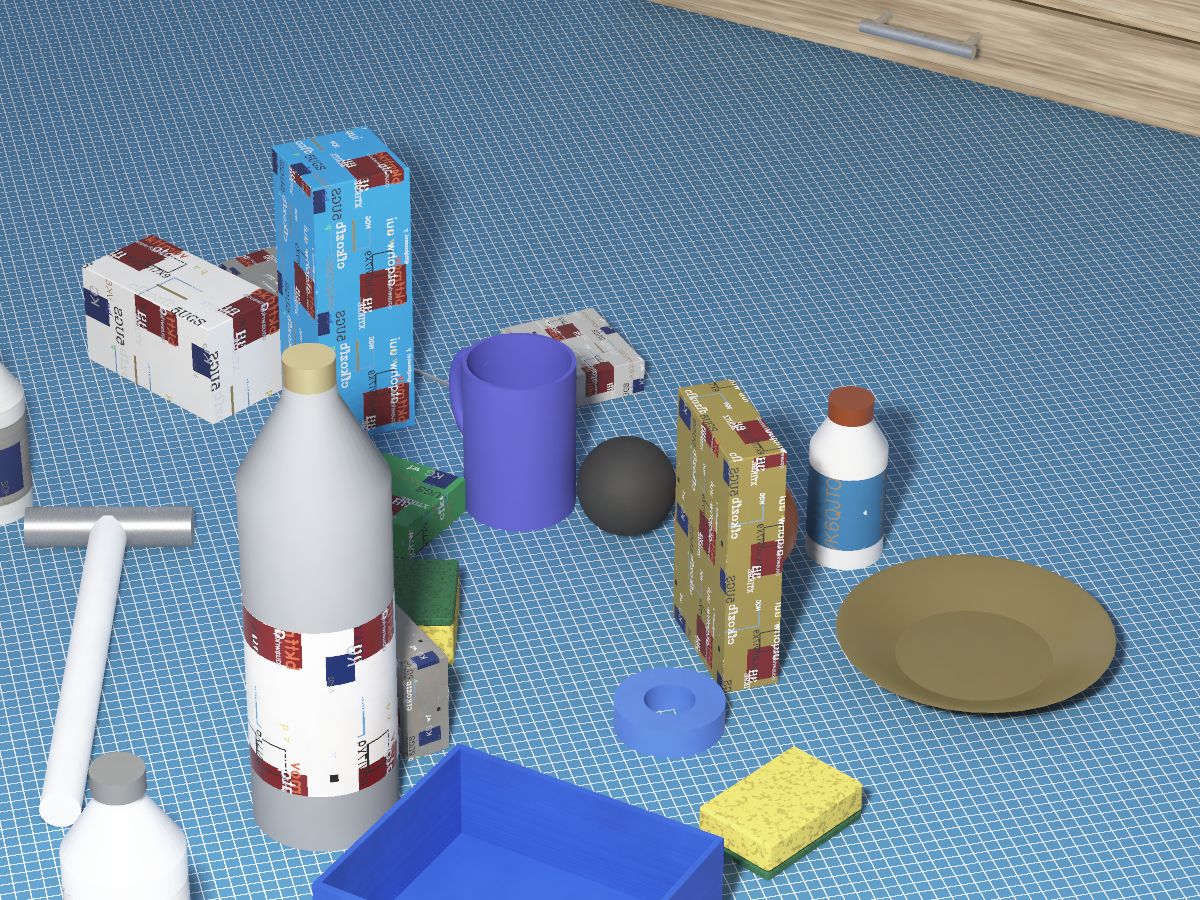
The actual distance between the ball at (626, 485) and the bottle at (847, 483) is close to 15 centimetres.
Seen from the camera, the bottle at (847, 483) lies at a depth of 237 centimetres.
The depth gap between the spot at pixel (1076, 896) and the farther box at (183, 328) is 42 centimetres.
The distance from the box at (183, 328) to the spot at pixel (745, 842) is 64 centimetres.
The camera sees the spot at pixel (263, 658) at a depth of 208 centimetres.
Of the spot at pixel (1054, 218) and the spot at pixel (745, 842), the shallower in depth is the spot at pixel (745, 842).
Seen from the camera, the ball at (626, 485) lies at a depth of 239 centimetres.
